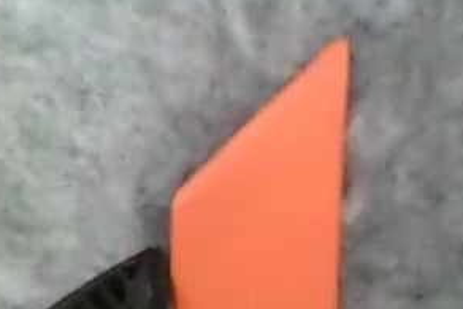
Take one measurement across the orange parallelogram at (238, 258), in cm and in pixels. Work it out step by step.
True span ≈ 2.7 cm
Edges: (170, 255), (339, 263)
Apparent span = sqrt((339 - 170)^2 + (263 - 255)^2) = 169 px
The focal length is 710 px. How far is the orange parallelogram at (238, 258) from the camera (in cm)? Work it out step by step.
Depth = focal length * true span / apparent span = 710 * 2.7 / 169 = 11.3 cm
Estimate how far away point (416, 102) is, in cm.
11.2
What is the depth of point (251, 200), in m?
0.109
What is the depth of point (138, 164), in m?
0.114
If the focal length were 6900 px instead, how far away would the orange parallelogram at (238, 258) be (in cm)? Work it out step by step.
Depth = focal length * true span / apparent span = 6900 * 2.7 / 169 = 110.2 cm
